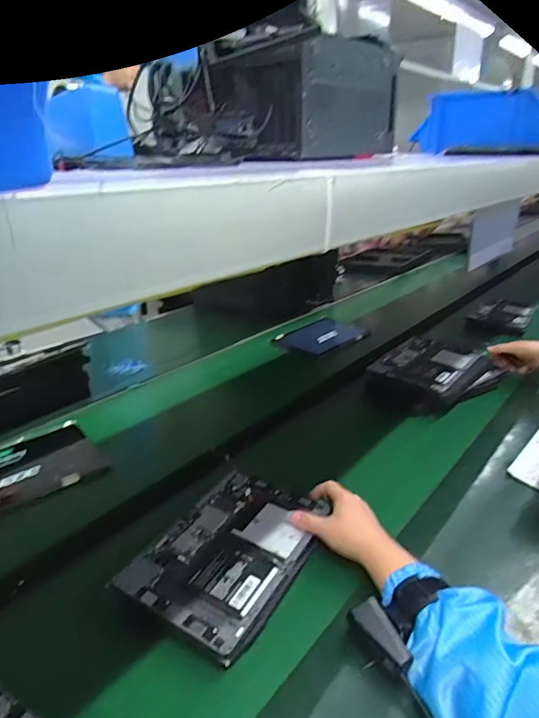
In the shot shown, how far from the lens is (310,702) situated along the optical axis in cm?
45.1

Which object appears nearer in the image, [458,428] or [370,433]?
[458,428]

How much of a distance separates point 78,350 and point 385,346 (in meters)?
0.710

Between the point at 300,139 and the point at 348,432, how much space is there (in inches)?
24.21

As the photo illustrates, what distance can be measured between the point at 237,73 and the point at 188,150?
16.2 centimetres

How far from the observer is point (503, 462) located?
780mm

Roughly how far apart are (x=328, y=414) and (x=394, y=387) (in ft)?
0.534

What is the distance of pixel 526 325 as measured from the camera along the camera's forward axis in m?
1.240

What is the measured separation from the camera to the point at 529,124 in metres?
1.013

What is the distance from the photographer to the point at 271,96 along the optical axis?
70.9 centimetres

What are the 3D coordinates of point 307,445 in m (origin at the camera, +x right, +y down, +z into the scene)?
(0.085, 0.195, 1.094)

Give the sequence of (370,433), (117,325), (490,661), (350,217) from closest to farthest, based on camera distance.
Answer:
(490,661) → (370,433) → (350,217) → (117,325)

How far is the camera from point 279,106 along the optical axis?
2.323 ft

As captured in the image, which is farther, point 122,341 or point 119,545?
point 122,341

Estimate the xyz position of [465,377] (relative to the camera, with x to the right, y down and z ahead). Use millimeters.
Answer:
(395, 38, 974)

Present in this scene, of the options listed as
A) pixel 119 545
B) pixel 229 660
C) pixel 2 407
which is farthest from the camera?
pixel 2 407

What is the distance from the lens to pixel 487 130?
1.056 m

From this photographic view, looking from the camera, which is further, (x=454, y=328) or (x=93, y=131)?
(x=454, y=328)

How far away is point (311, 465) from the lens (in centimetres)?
108.6

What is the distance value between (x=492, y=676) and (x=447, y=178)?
45.46 inches

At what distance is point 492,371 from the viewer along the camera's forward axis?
1040 mm

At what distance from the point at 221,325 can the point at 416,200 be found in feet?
2.264

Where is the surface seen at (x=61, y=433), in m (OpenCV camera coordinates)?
(-0.381, 0.136, 0.885)
